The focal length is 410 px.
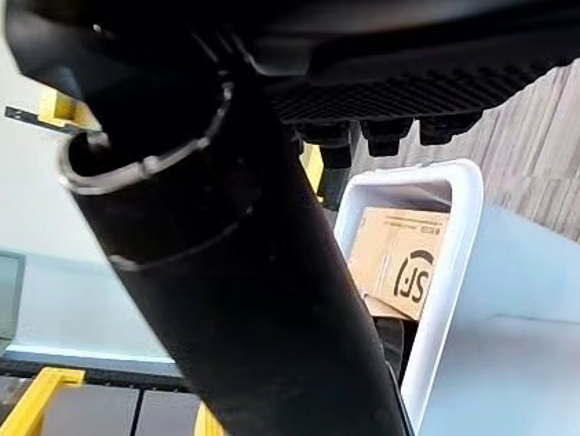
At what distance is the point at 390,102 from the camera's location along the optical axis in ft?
0.234

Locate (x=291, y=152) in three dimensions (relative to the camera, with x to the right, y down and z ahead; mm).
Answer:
(0, -10, 66)

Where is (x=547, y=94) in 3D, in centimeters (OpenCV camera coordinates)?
(61.1, -29.4, 95.8)

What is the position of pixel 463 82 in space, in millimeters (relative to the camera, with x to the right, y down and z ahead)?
(26, -20, 63)

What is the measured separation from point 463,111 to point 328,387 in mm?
56

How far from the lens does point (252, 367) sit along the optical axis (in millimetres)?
68

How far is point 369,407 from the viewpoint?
0.077 metres

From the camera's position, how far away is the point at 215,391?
0.231 ft

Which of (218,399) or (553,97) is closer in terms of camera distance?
(218,399)

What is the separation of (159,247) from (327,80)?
0.109 ft

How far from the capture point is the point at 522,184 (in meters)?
0.960

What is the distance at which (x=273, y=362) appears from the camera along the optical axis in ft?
0.222

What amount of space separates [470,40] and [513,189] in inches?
42.48

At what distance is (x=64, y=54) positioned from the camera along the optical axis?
0.180 feet

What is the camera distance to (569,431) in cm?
42.6

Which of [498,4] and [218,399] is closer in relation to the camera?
[498,4]

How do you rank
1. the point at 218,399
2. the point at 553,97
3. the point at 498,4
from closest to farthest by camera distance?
the point at 498,4 < the point at 218,399 < the point at 553,97

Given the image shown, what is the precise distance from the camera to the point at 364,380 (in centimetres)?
7.5

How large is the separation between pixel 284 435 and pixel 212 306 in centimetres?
3.1

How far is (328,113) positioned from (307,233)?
0.023m

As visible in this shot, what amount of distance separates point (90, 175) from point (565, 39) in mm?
65

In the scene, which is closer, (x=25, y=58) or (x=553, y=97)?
(x=25, y=58)

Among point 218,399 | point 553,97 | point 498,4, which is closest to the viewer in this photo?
point 498,4
